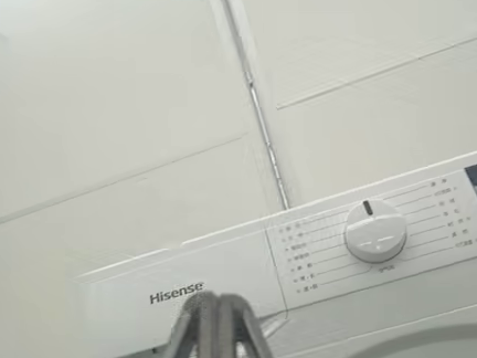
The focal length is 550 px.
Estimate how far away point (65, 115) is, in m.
1.07
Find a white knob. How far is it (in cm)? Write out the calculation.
Pixel: (375, 225)
Opposite edges: (344, 229), (405, 235)
Apparent size = sqrt((405 - 344)^2 + (235 - 229)^2) = 61 px
True size: about 4.4 cm
Depth = focal length * true size / apparent size = 550 * 4.4 / 61 = 39.7 cm
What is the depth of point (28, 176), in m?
1.10
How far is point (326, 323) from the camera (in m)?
0.41
